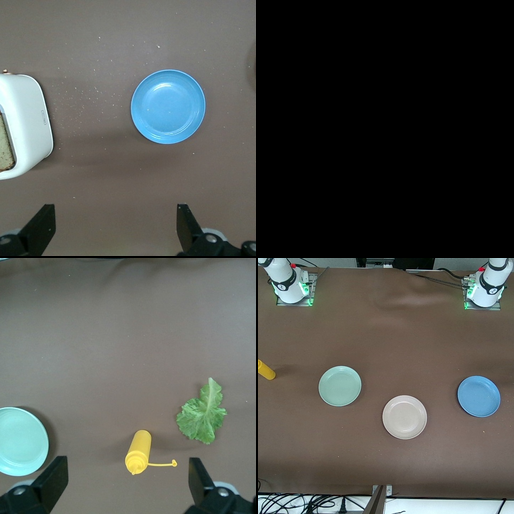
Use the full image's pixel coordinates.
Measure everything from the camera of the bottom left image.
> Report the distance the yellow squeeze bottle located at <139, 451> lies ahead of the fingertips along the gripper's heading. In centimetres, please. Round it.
25cm.
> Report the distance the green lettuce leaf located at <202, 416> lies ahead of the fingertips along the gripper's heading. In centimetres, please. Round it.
35cm.
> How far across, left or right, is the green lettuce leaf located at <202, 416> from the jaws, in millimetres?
162mm to the right.
